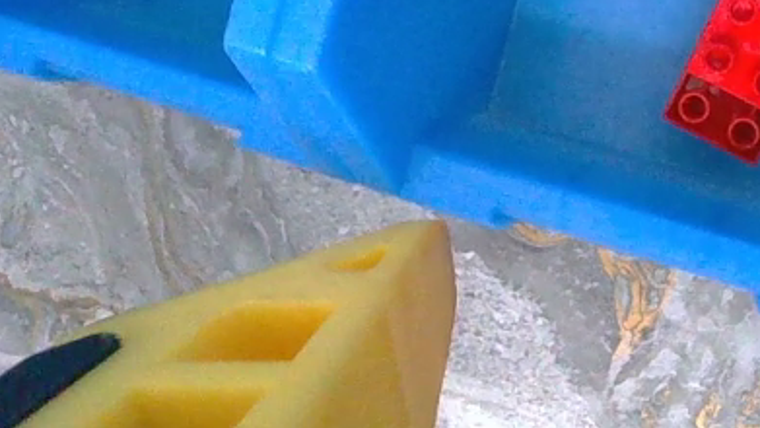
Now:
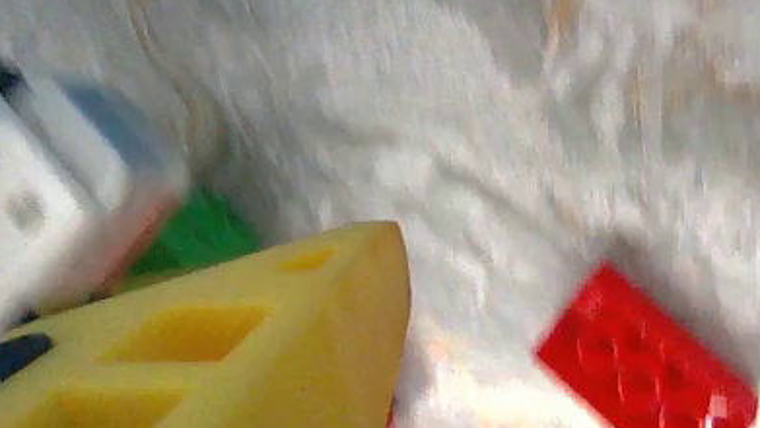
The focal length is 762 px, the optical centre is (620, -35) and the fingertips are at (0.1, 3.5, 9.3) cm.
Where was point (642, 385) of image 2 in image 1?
out of view
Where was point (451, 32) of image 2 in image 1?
[512, 310]
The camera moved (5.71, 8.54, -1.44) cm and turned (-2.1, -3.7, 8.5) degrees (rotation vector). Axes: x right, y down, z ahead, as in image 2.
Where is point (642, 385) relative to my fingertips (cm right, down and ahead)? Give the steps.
Same point in image 1: out of view, so can't triangulate
Depth by eye: about 22.6 cm
Right of the camera: about 0.7 cm
Down from the camera: about 12.6 cm
From the fingertips = (right, down, depth) - fingertips = (0.7, 12.6, 22.6) - (0.1, 3.5, 9.3) = (0.6, 9.1, 13.3) cm
Is that point where the fingertips would close? no
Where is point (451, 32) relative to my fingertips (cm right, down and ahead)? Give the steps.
Same point in image 1: (512, 310)
Lens distortion: small
Corrected for the turn = (512, 310) rotated by (2.1, 3.7, -8.5) degrees = (612, 284)
Disparity in y = 284 - 32 = 252 px
Pixels from centre = 284 - (-35) = 319 px
Depth = (focal length * move down - pixels from centre * move ahead) / disparity = (762 * 8.54 - 319 * (-1.44)) / 252 = (6507.48 - (-459.36)) / 252 = 6966.84 / 252 = 27.6 cm
Right of the camera = (x - centre x) * depth / focal length = (451 - 620) * 27.6 / 762 = -6.1 cm
Down from the camera = (y - centre y) * depth / focal length = (32 - (-35)) * 27.6 / 762 = 2.4 cm
From the fingertips = (right, down, depth) - fingertips = (-6.1, 2.4, 27.6) - (0.1, 3.5, 9.3) = (-6.2, -1.1, 18.3) cm
Is that point where the fingertips would close? no
